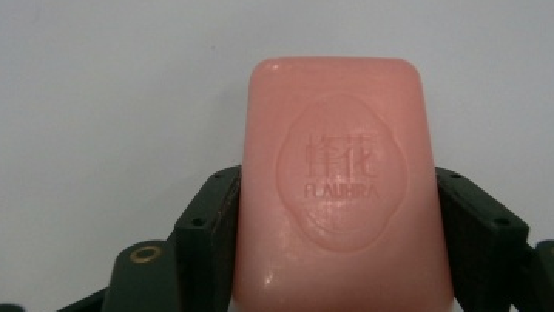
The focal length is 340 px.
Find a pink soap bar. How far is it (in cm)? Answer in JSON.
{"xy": [341, 267], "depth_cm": 7.2}
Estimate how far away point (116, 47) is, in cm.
14.0
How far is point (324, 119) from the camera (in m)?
0.08
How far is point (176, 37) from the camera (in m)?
0.14
